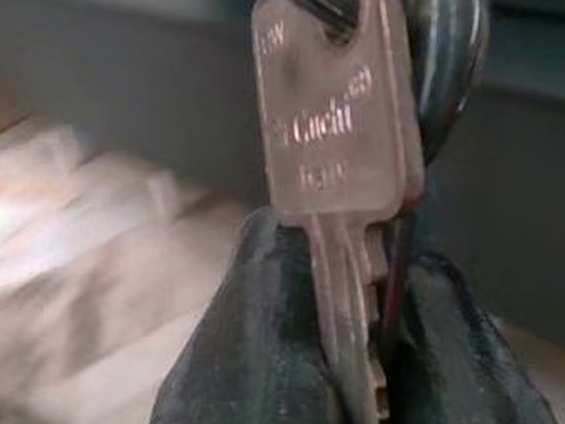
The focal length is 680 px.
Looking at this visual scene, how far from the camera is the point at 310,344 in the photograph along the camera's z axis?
6.3 centimetres

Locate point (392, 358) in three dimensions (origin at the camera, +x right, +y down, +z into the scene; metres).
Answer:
(0.010, 0.014, 0.065)

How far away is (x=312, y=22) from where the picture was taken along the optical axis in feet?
0.230

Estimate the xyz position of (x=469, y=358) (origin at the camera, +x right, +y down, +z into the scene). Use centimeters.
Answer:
(1.7, 1.4, 6.4)

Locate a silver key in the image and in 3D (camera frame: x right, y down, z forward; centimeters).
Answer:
[339,122], at (0.6, -0.9, 6.7)

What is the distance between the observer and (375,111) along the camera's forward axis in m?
0.063

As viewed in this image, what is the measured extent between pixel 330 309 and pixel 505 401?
0.018 meters

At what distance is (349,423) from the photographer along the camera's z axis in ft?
0.205

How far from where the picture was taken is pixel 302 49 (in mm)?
72

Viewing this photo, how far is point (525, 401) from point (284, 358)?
0.022 meters

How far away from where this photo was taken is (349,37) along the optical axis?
2.58 inches

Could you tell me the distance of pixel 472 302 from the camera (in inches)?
2.82

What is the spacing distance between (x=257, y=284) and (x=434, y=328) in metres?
0.018

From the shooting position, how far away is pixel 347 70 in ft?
0.216
